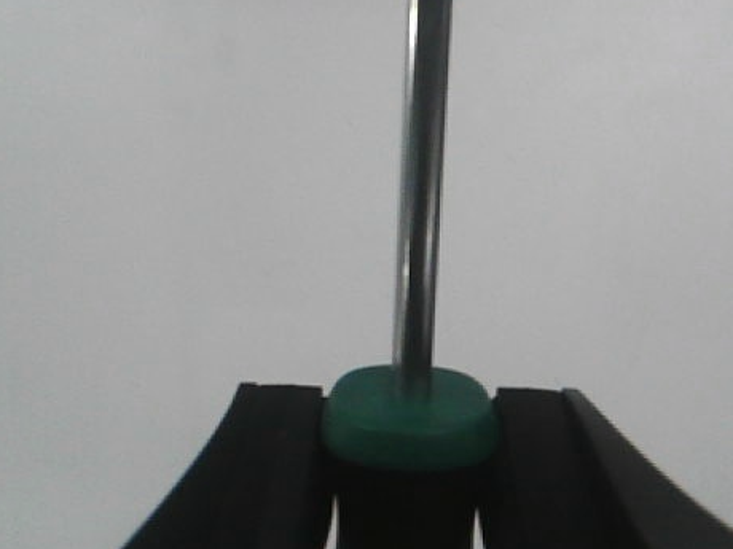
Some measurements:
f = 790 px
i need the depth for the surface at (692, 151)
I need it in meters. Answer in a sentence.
The estimated depth of the surface at (692, 151) from the camera is 0.289 m.

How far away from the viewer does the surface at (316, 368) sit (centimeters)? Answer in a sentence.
From the lens, the surface at (316, 368) is about 29.2 cm away.

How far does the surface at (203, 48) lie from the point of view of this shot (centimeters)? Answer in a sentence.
The distance from the camera to the surface at (203, 48) is 31.1 cm.

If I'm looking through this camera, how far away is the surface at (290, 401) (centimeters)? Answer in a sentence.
The surface at (290, 401) appears at a camera distance of 11.1 cm.

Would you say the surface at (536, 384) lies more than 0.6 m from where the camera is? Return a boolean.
false

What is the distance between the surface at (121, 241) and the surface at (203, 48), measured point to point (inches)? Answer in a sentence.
The surface at (121, 241) and the surface at (203, 48) are 3.2 in apart.

